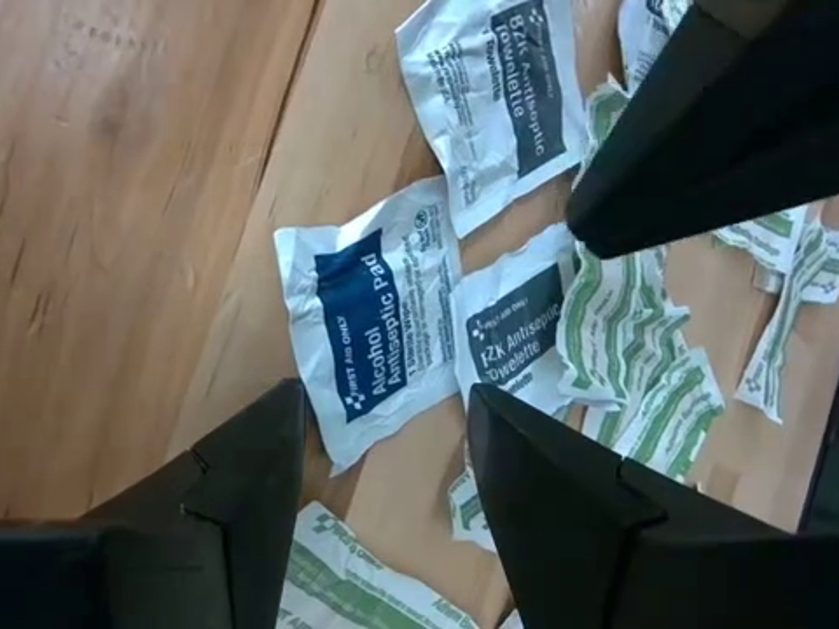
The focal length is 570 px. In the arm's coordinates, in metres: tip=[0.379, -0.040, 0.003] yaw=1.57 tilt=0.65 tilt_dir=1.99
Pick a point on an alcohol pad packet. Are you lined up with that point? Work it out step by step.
Alcohol pad packet: pixel (369, 324)
Going straight down, the gripper lands at: (374, 412)
Gap right in the picture ≈ -0.003 m
Gap up in the picture ≈ 0.019 m
Picture right, in the arm's axes = (cos(yaw), sin(yaw)) = (cos(1.57), sin(1.57)) = (0.001, 1.000)
Picture up, in the arm's axes = (-sin(yaw), cos(yaw)) = (-1.000, 0.001)
Move = gap right * picture right + gap up * picture up = -0.003 * (0.001, 1.000) + 0.019 * (-1.000, 0.001) = (-0.019, -0.003) m
New position = tip + move = (0.379, -0.040) + (-0.019, -0.003) = (0.360, -0.043) m
Length of the move = sqrt((-0.019)^2 + (-0.003)^2) = 0.019 m
Lined up (within 0.02 m)? 0.019 < 0.02, so yes
